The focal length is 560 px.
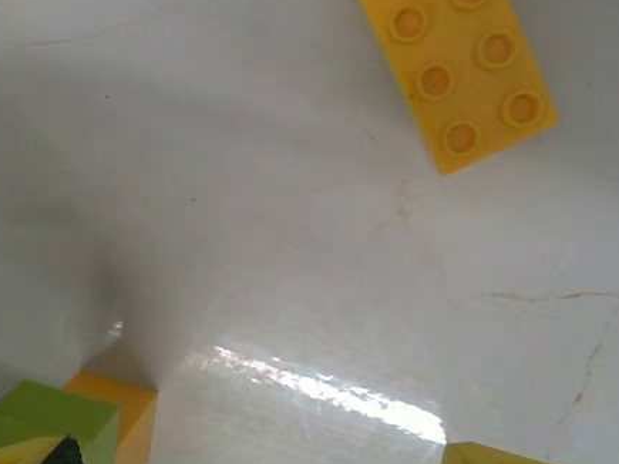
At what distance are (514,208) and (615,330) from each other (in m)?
0.050

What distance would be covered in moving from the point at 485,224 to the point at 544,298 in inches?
1.17

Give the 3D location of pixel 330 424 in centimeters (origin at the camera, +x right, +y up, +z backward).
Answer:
(0.7, -6.8, -19.4)

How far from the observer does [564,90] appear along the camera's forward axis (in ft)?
0.549

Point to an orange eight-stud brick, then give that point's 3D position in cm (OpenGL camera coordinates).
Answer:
(451, 44), at (3.6, 4.7, -14.9)

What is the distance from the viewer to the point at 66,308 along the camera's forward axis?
19.4cm

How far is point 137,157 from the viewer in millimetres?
181

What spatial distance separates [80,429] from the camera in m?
0.143

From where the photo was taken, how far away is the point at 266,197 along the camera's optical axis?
0.592 feet

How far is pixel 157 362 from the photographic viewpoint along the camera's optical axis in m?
0.195

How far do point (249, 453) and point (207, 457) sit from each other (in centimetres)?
1.7

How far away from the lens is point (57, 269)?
0.629 feet

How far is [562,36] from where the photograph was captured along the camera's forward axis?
165 mm

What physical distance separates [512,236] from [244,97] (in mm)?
92

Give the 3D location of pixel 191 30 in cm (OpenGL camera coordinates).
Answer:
(-3.6, 6.2, -17.2)

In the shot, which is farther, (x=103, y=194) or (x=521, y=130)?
(x=103, y=194)

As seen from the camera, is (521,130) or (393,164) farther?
(393,164)
